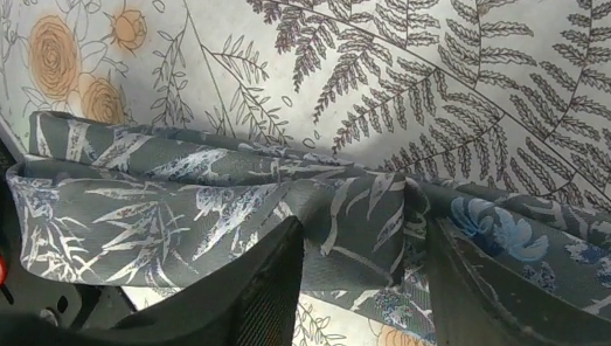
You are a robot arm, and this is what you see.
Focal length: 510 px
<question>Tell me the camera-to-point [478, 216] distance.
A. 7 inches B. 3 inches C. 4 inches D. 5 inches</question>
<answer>D</answer>
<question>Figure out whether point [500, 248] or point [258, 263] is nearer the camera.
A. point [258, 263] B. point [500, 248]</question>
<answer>A</answer>
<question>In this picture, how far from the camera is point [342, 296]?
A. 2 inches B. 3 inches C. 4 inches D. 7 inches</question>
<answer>D</answer>
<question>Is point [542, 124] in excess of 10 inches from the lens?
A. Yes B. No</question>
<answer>B</answer>
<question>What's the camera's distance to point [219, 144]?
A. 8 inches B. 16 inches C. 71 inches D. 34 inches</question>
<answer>A</answer>
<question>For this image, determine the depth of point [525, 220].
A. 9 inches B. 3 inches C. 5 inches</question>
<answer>C</answer>
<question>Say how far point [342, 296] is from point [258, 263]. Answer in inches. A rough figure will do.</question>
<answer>3 inches</answer>
